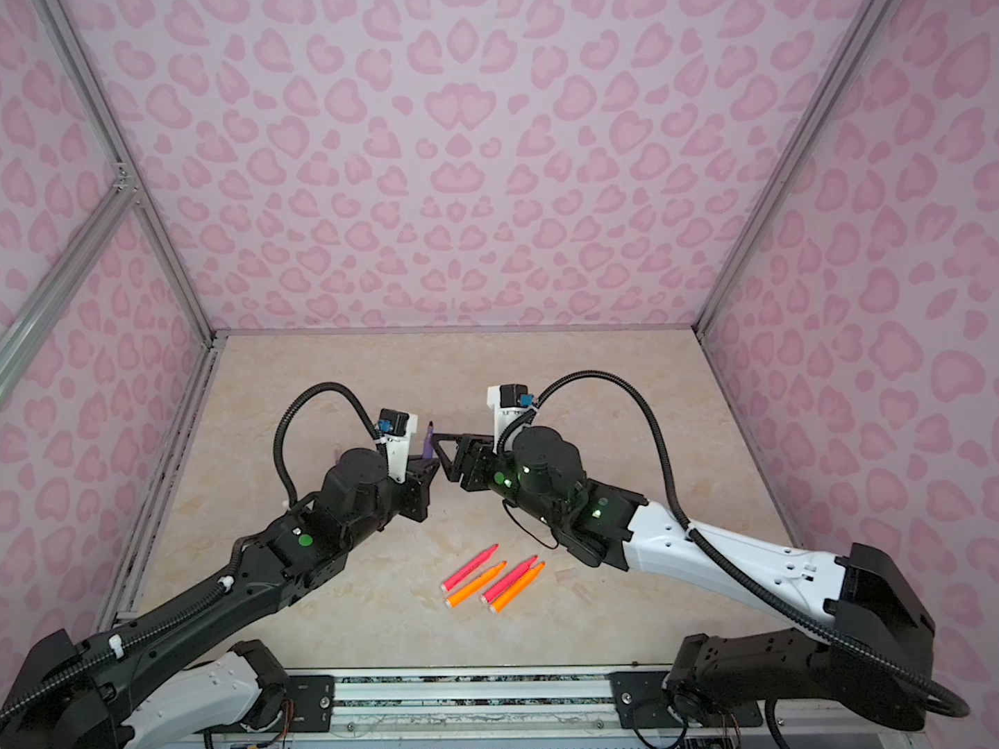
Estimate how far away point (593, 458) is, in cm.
101.7
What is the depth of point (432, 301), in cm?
121.1
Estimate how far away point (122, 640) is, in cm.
42.8
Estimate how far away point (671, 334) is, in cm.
123.5
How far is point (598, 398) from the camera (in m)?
1.104
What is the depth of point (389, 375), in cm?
115.9
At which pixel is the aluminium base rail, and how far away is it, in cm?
(403, 718), 73.9 cm
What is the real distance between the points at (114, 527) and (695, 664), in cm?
94.0
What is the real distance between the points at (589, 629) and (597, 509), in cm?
35.5
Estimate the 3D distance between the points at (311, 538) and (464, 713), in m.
0.391
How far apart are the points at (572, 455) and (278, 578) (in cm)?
33.1
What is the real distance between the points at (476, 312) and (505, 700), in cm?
78.3
